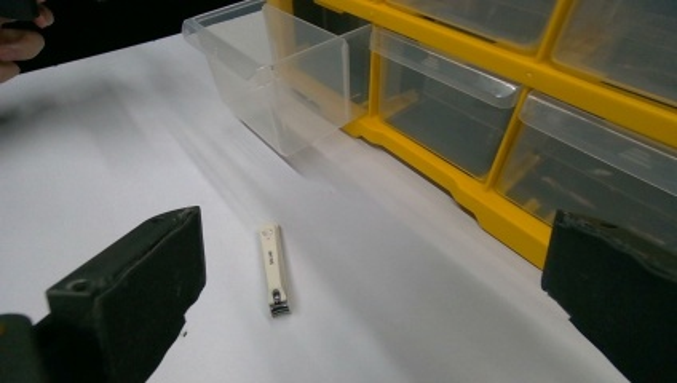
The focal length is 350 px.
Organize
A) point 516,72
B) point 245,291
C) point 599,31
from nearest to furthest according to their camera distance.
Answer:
point 599,31, point 516,72, point 245,291

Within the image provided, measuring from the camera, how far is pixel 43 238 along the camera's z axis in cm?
25.8

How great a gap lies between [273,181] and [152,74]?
26.7 centimetres

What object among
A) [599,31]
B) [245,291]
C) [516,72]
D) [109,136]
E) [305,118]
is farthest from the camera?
[109,136]

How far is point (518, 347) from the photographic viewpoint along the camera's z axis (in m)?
0.194

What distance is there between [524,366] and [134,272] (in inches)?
7.96

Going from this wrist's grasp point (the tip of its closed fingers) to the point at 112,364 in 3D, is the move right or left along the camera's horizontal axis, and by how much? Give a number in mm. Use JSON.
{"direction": "left", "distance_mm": 47}

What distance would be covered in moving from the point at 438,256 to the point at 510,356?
7.2cm

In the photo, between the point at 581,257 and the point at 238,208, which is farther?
the point at 238,208

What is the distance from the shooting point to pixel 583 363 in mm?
187

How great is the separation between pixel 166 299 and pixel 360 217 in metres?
0.198

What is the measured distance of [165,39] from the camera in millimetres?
513

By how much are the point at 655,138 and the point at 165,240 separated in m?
0.196

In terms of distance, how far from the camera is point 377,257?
0.238m

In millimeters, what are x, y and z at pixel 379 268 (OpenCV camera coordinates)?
(28, 52, 233)

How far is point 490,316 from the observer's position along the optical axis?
20.7 cm

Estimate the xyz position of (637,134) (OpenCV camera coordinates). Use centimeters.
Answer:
(13.8, -2.6, 15.8)

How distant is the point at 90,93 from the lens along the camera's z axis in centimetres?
40.5

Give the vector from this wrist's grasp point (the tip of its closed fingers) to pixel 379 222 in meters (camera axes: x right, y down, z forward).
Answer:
(0.022, 0.017, 0.148)

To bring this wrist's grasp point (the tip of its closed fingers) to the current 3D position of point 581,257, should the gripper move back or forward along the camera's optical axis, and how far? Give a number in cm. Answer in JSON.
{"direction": "back", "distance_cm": 4.0}

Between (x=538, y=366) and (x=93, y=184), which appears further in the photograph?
(x=93, y=184)

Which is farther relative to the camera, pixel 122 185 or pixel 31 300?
pixel 122 185

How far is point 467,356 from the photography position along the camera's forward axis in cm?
19.1

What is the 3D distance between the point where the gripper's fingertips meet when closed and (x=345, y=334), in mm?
119

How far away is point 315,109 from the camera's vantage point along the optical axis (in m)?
0.273

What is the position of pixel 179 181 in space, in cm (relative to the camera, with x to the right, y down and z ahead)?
(-13.6, -0.9, 29.7)

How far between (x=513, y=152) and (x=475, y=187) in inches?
1.59
